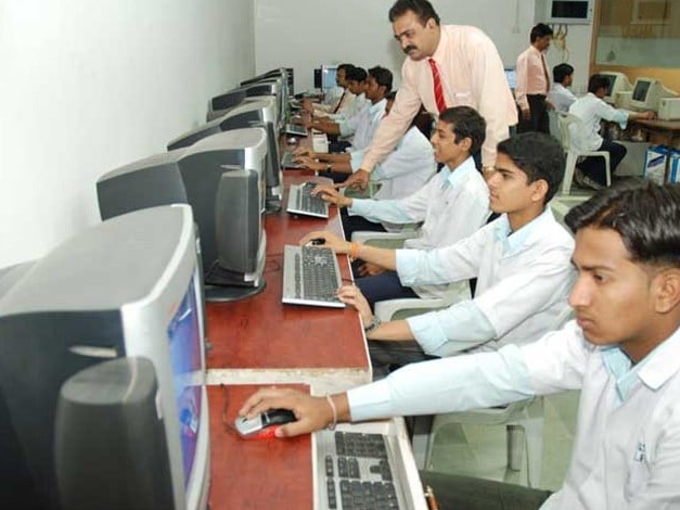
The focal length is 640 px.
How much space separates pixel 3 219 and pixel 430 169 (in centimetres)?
288

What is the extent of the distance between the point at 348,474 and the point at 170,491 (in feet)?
1.84

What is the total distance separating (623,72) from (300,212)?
7.41 meters

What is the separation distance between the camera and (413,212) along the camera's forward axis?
3.10m

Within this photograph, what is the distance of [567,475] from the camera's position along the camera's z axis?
1224 millimetres

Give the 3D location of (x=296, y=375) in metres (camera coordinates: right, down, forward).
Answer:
(-0.09, 0.26, 1.36)

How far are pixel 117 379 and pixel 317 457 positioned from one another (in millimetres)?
686

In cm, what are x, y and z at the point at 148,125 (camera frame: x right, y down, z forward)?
(-66, -44, 218)

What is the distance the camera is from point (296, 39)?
26.9 ft

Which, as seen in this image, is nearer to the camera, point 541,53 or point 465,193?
point 465,193

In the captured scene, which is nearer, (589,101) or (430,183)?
(430,183)

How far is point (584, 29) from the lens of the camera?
850cm

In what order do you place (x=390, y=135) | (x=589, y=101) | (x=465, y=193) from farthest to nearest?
(x=589, y=101)
(x=390, y=135)
(x=465, y=193)

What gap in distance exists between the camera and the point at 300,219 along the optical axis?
8.58 feet

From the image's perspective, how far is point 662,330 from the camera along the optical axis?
101 centimetres

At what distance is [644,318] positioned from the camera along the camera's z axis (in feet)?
3.31

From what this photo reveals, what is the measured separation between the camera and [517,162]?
1.91m

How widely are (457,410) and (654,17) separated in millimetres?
8300

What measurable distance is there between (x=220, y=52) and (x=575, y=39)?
6.01 m

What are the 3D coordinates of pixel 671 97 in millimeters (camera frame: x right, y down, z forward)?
(3471, -1652, 6791)

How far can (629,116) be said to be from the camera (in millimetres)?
6639

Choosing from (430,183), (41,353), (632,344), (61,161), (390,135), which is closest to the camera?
(41,353)
